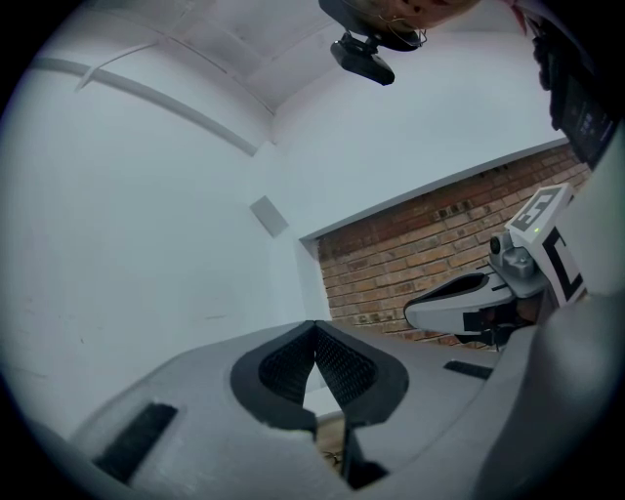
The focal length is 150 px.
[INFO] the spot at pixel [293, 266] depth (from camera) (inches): 30.0
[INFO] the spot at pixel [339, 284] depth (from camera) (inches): 32.3
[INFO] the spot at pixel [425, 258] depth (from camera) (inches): 23.3
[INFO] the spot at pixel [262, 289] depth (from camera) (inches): 27.4
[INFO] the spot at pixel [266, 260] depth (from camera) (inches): 30.7
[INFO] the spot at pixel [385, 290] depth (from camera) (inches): 26.6
